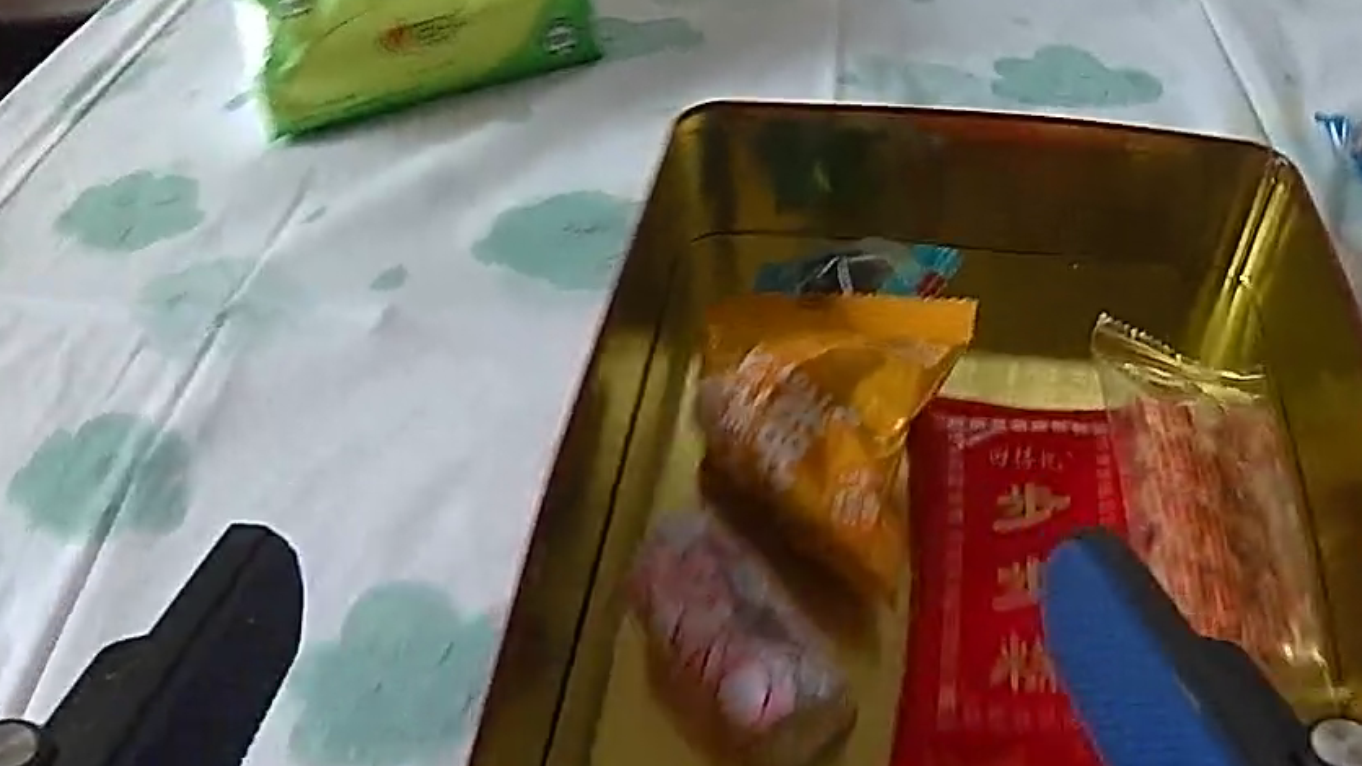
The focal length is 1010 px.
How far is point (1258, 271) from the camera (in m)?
0.26
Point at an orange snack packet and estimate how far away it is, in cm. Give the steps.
Position in the image: (810, 387)
Edge pixels: (700, 388), (904, 444)
Size in the image = sqrt((904 - 700)^2 + (444 - 388)^2) = 212 px
True size ≈ 4.5 cm
Depth = focal length * true size / size in the image = 1010 * 4.5 / 212 = 21.4 cm
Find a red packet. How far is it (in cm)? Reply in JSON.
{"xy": [991, 747], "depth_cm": 17.5}
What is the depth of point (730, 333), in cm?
23.2
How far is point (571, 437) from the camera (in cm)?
19.4
